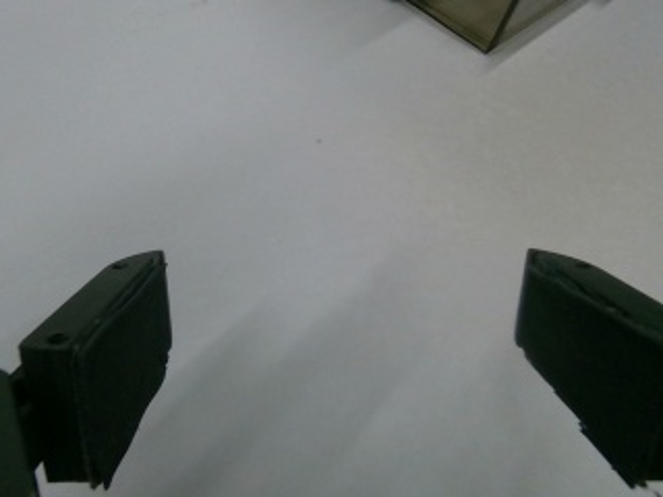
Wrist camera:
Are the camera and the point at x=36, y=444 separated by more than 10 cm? No
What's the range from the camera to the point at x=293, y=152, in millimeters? 173 mm
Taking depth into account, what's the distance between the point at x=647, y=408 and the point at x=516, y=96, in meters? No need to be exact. 0.17 m
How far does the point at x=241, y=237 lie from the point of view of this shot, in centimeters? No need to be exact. 15 cm
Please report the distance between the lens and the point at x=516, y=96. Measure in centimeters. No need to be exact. 21 cm
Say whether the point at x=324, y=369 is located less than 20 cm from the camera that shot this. Yes
